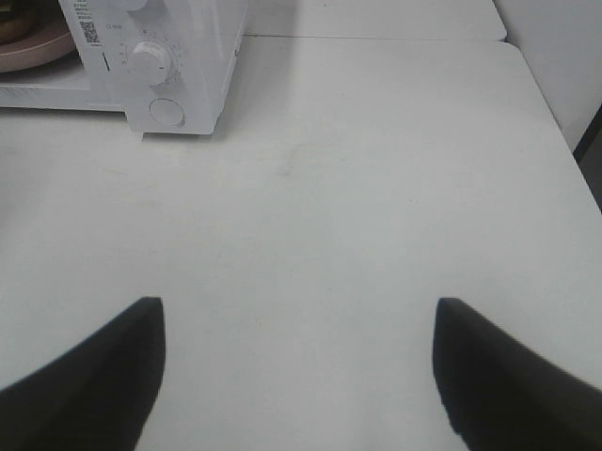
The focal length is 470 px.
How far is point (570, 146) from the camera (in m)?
0.60
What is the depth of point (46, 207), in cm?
47.2
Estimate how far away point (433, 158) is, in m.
0.52
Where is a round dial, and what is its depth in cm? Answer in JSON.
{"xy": [149, 61], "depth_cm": 43.9}
